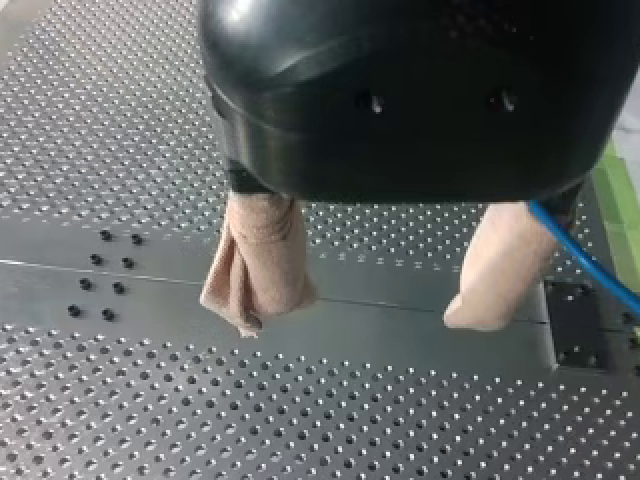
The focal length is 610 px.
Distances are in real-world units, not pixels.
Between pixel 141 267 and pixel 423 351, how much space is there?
0.28m

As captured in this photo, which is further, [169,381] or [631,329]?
[631,329]

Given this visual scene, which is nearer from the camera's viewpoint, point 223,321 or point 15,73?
point 223,321

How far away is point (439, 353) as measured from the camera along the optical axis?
558 mm

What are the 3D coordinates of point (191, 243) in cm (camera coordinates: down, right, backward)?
(0.3, -13.0, -62.1)

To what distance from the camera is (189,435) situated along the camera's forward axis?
0.49 metres

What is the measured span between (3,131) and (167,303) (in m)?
0.31

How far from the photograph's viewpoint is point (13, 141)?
697 millimetres

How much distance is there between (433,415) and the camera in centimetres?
52.2

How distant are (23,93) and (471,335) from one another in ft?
1.93

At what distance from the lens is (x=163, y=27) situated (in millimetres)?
863

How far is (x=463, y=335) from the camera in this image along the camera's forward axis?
572 mm

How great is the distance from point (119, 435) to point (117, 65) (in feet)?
1.63

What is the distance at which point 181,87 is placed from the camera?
78.2 cm

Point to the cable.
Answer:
[635, 305]

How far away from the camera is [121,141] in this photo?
710mm

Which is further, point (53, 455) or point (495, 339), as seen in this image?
point (495, 339)

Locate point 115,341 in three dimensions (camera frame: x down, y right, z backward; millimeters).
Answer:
(89, -180, -545)
